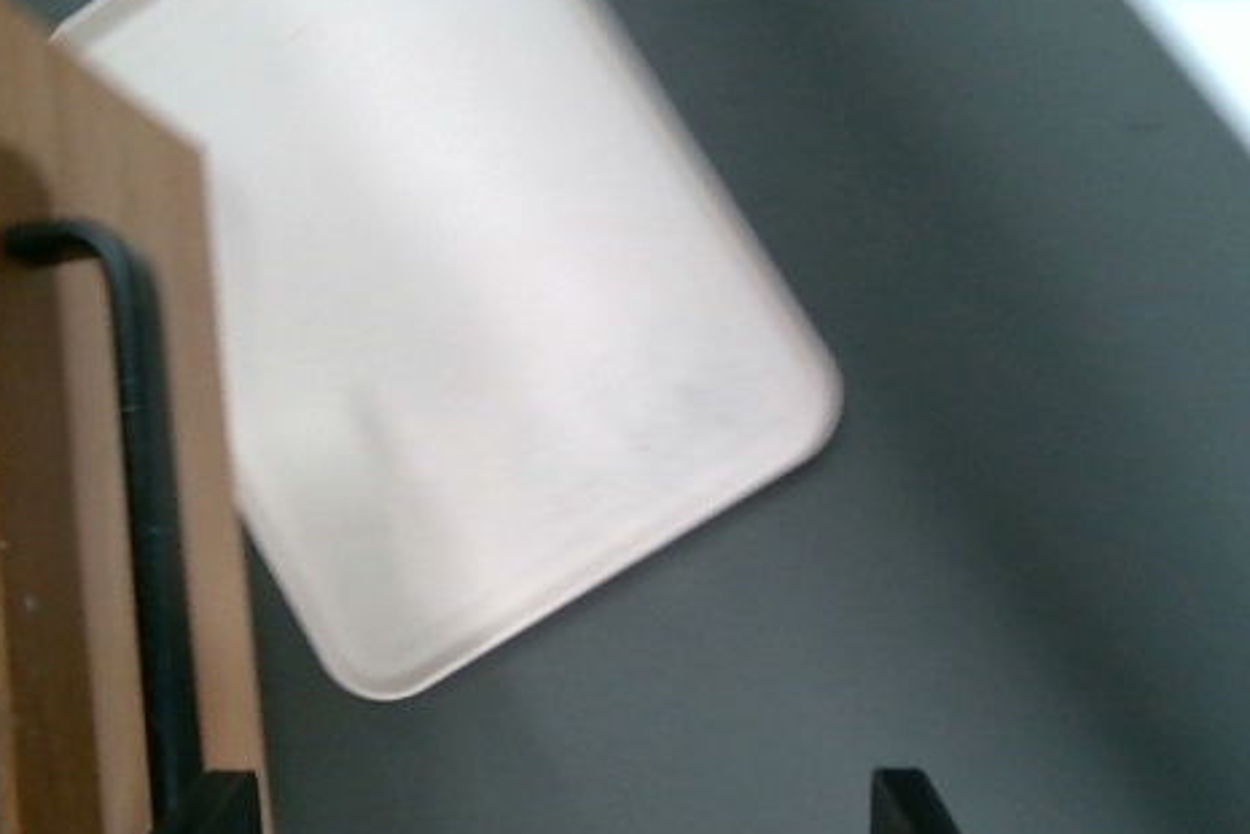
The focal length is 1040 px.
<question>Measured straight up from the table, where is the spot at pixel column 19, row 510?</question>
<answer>301mm</answer>
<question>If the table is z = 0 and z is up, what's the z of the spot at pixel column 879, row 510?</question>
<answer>0mm</answer>
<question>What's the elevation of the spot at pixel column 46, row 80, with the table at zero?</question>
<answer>268mm</answer>
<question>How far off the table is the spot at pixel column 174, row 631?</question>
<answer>283mm</answer>
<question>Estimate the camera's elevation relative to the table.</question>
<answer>489mm</answer>
